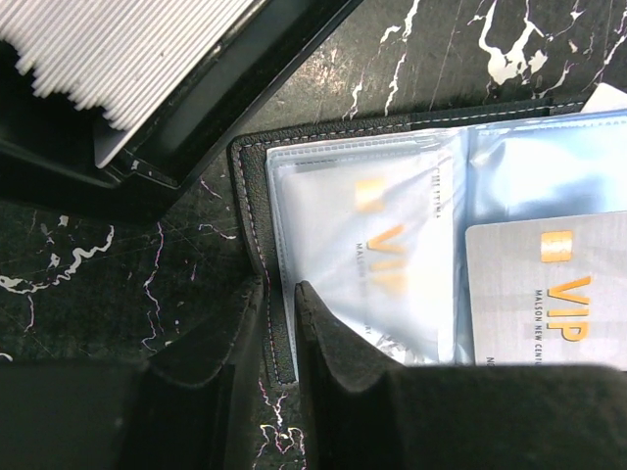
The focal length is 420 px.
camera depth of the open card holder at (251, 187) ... 6 in
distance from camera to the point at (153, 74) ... 3 in
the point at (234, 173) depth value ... 5 in
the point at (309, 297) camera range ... 5 in
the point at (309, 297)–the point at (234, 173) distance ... 2 in
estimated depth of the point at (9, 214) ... 5 in
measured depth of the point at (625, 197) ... 6 in
